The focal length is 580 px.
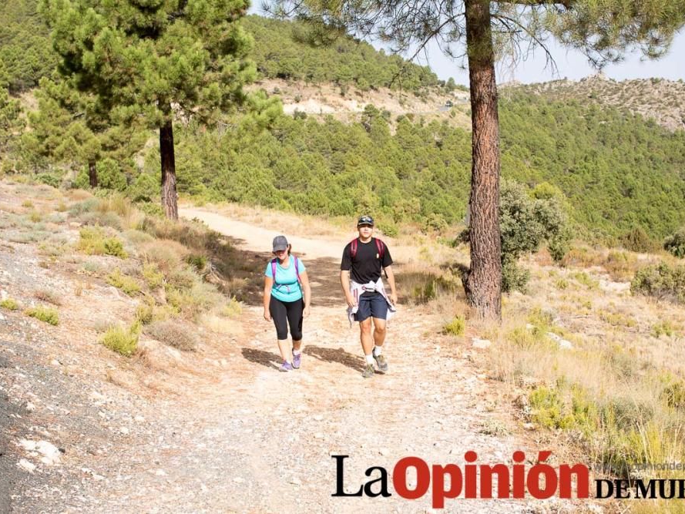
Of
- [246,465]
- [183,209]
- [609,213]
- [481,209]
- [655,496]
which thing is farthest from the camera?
[609,213]

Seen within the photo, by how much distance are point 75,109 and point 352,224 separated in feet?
41.2

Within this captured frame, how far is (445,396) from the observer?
605cm

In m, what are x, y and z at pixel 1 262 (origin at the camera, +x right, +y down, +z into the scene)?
(-4.84, 0.08, 8.40)

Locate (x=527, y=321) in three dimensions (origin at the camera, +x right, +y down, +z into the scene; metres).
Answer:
(3.09, 1.08, 9.67)

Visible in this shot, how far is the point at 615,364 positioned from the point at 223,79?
10.4m

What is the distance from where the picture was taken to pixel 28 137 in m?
26.1

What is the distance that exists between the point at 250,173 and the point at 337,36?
3979cm

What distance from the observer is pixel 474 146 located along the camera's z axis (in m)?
8.55

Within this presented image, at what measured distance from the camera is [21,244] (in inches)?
398

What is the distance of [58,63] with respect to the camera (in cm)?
1355

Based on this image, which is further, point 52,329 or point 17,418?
point 52,329

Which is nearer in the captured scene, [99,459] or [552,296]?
[99,459]

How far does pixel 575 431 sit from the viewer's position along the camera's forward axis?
4.79m

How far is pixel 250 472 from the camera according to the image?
14.0ft

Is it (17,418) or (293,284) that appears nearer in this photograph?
(17,418)

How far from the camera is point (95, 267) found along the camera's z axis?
362 inches

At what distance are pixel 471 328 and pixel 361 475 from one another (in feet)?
14.6

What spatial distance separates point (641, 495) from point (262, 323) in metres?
7.17

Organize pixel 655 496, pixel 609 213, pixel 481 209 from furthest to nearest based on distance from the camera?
pixel 609 213 > pixel 481 209 > pixel 655 496

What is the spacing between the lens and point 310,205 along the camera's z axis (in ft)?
148

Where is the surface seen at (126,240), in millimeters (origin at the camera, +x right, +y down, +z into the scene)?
(-4179, -328, 11435)

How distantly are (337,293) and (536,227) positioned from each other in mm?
7483
